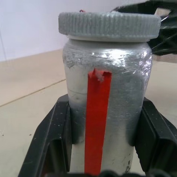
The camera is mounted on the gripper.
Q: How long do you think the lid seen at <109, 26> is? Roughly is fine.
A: It's about 4 centimetres long.
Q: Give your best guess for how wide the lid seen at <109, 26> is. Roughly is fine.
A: It measures about 1 centimetre.
